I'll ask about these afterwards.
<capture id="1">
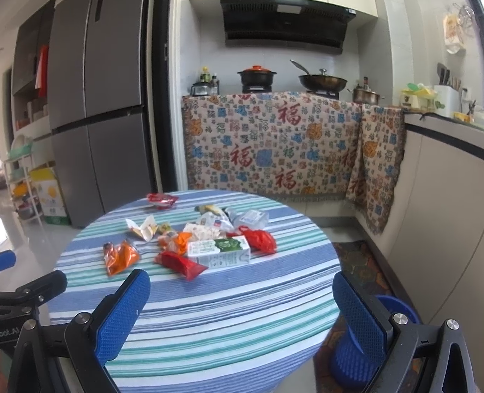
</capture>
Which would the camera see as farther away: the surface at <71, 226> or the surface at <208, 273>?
surface at <71, 226>
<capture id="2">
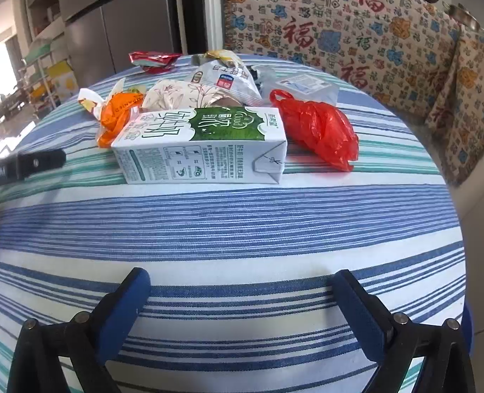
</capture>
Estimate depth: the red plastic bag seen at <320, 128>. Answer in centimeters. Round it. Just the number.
14
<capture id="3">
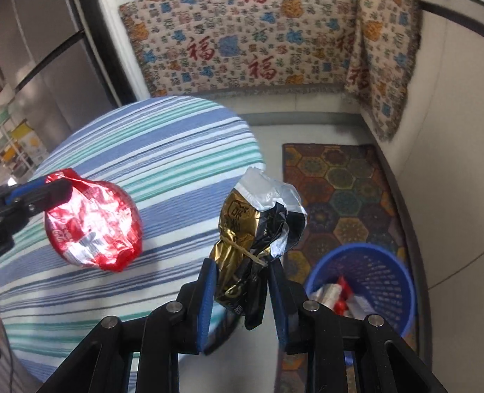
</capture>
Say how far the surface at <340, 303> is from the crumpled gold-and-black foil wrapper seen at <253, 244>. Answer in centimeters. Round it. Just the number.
52
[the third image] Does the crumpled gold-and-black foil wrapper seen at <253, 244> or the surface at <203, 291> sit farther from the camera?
crumpled gold-and-black foil wrapper seen at <253, 244>
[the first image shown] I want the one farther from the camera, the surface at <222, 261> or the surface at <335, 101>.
surface at <335, 101>
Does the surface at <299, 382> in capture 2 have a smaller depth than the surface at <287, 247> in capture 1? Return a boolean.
True
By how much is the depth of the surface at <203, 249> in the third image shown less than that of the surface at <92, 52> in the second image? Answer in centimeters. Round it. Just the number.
58
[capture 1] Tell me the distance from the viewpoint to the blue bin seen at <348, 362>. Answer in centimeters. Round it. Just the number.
44
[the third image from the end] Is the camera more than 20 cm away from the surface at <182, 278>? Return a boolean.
True
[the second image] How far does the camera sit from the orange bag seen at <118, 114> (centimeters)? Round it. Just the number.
14
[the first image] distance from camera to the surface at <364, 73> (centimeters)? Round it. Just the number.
129
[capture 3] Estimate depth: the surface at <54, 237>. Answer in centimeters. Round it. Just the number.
13
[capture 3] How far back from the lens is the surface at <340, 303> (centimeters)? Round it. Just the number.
48
